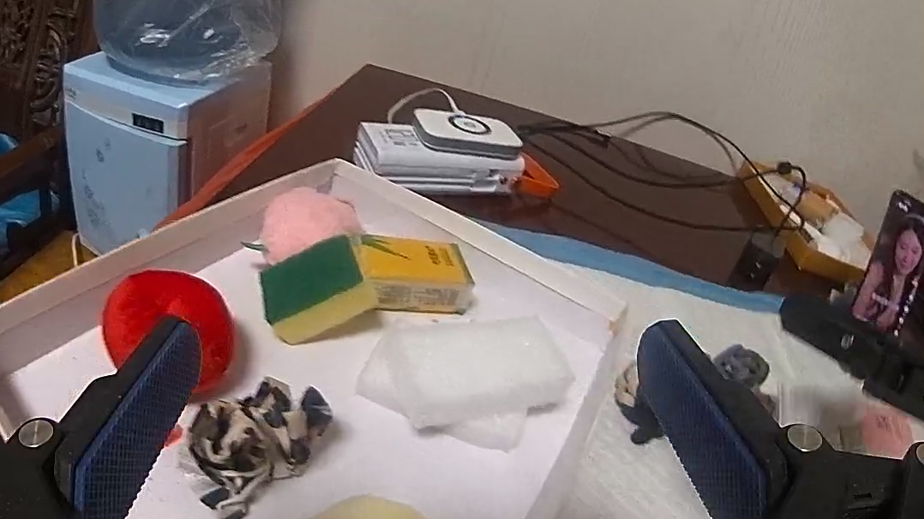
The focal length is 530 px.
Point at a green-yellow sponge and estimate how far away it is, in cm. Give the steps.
Position in the image: (318, 288)
Edge pixels: (297, 254), (332, 327)
Apparent size = sqrt((332 - 297)**2 + (327 - 254)**2) = 81 px
Real size ~ 4.5 cm
Depth = focal length * real size / apparent size = 530 * 4.5 / 81 = 29.4 cm
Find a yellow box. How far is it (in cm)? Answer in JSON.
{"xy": [423, 277], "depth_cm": 32.3}
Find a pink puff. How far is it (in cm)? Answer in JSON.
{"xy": [298, 218], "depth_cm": 32.4}
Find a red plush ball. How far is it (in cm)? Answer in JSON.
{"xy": [147, 295], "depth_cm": 22.7}
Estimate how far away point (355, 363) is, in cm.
28.4
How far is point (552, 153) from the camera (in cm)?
64.9
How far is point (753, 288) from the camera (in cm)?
45.0
